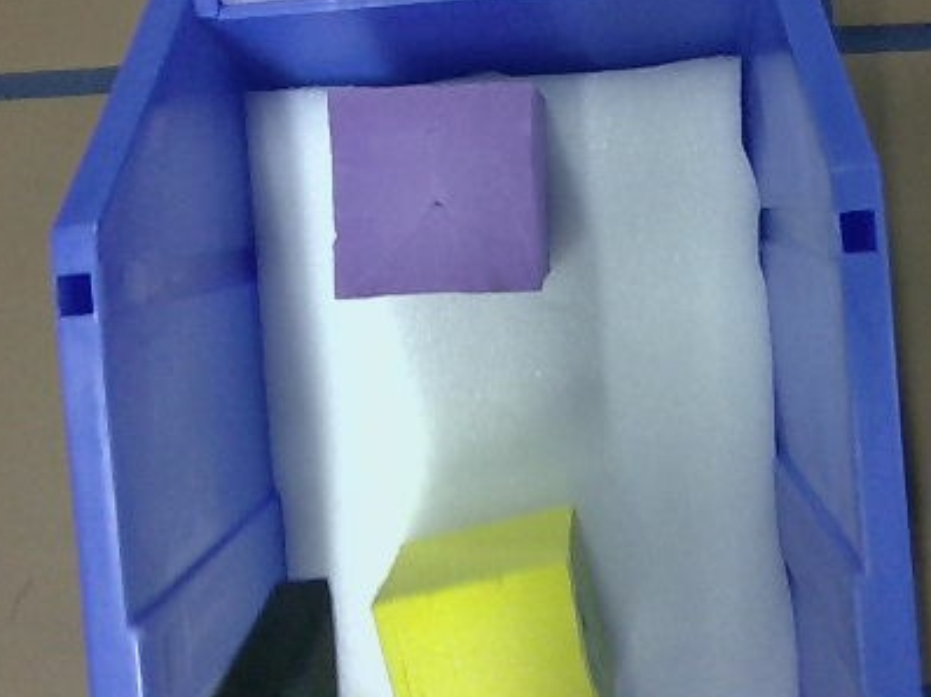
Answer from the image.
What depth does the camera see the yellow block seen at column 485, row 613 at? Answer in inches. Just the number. 12.0
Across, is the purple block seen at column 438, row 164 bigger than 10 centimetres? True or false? false
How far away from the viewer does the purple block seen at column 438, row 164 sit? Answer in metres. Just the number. 0.305
